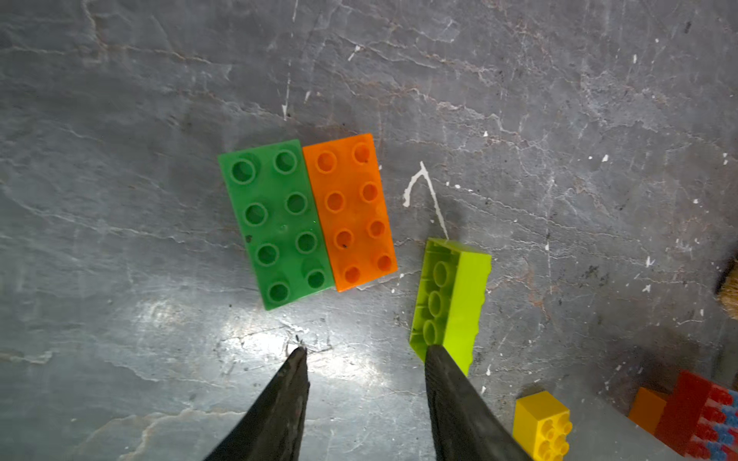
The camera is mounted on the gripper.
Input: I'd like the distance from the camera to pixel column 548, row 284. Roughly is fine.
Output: Roughly 0.19 m.
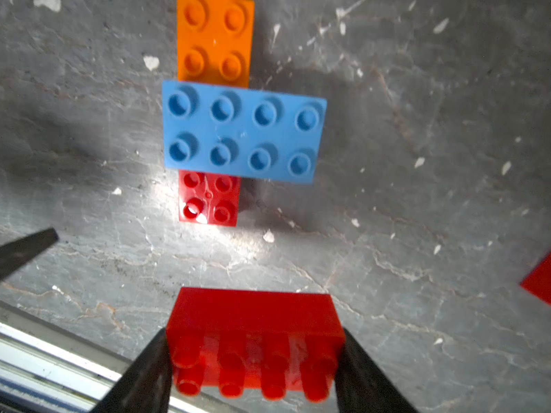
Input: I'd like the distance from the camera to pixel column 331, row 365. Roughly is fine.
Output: Roughly 0.08 m.
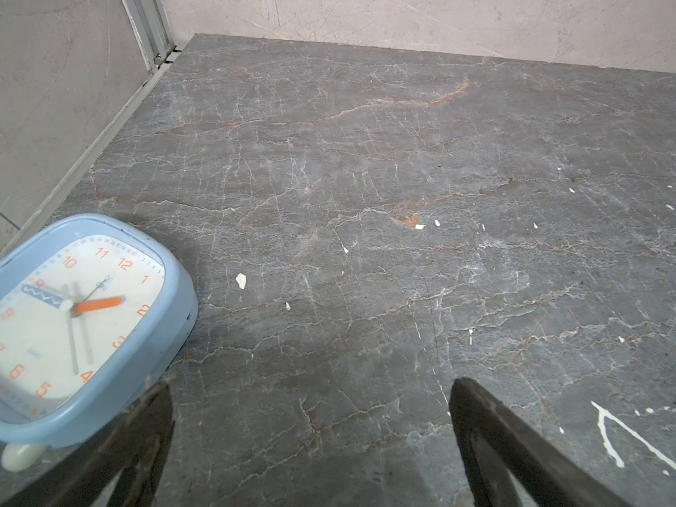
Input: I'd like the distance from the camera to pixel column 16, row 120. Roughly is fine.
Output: Roughly 0.21 m.
